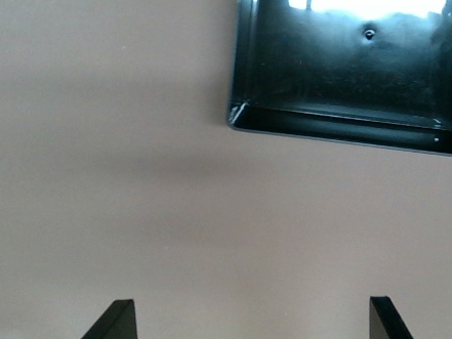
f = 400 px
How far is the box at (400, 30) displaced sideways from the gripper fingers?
Right by 6.6 inches
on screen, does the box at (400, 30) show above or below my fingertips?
Above
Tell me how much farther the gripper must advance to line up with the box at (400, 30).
14.2 inches
